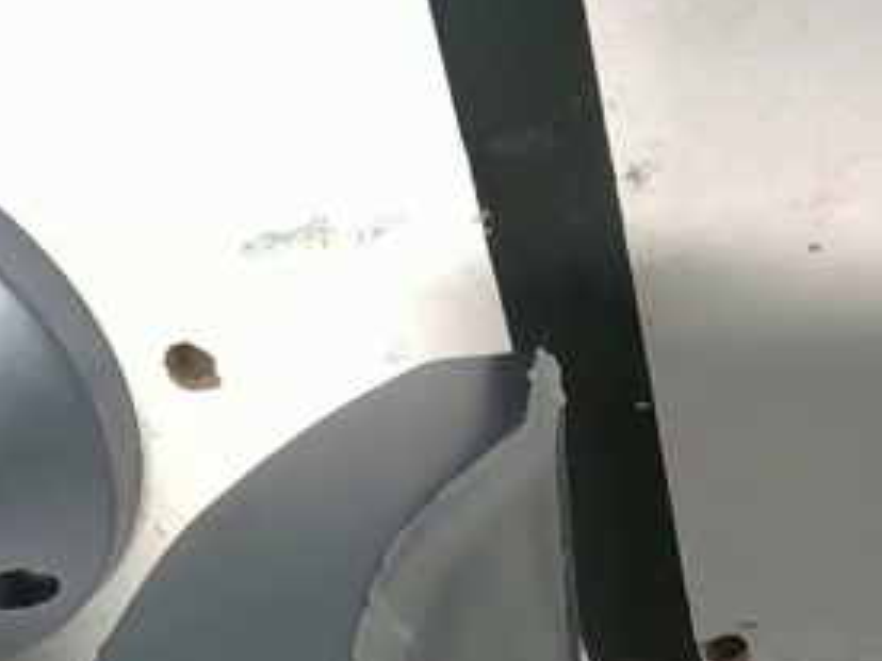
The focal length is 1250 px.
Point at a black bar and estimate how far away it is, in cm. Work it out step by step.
Position in the image: (538, 193)
Edges: (484, 224), (619, 200)
Apparent size = sqrt((619 - 484)^2 + (224 - 200)^2) = 137 px
True size: about 2.0 cm
Depth = focal length * true size / apparent size = 1250 * 2.0 / 137 = 18.2 cm
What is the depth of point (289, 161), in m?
0.18
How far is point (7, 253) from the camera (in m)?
0.18
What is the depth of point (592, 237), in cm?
17.9
